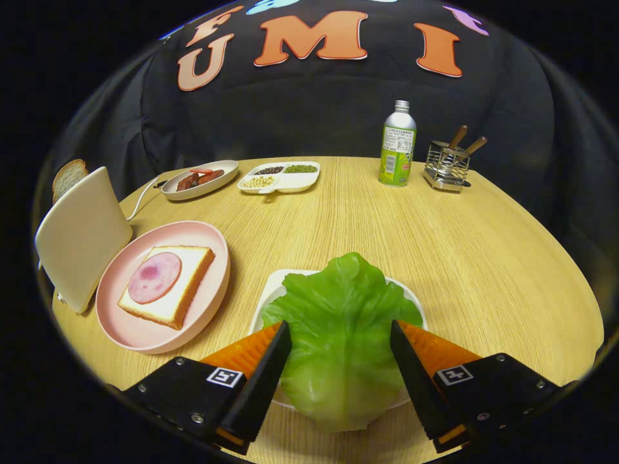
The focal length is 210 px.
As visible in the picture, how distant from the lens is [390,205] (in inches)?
13.59

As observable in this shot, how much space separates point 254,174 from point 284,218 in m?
0.234

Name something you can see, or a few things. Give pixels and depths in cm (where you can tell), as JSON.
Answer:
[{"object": "leaf", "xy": [342, 335], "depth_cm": 12.6}, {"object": "smooth pink plate", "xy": [135, 332]}, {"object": "slice", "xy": [68, 177]}, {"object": "bread", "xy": [171, 283], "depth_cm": 17.9}, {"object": "white tray", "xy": [267, 293], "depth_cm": 18.5}, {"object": "toaster", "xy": [80, 235]}]

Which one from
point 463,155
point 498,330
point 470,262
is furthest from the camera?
point 463,155

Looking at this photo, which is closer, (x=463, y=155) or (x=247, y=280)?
(x=247, y=280)

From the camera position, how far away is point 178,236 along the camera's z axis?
0.268m

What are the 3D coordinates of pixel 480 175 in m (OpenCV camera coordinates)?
(0.542, -0.223, 0.495)

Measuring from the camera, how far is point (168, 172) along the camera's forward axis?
687mm

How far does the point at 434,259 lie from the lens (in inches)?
8.54

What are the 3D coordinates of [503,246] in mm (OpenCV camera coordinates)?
(289, 22, 217)

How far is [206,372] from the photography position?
0.207ft

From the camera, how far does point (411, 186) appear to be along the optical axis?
416 mm

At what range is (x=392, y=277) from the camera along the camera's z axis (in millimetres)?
203

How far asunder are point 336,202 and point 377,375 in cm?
31.4

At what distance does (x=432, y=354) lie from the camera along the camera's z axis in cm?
7.8

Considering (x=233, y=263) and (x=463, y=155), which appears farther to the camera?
(x=463, y=155)

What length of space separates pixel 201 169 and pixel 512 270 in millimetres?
711

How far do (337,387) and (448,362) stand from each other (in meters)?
0.069
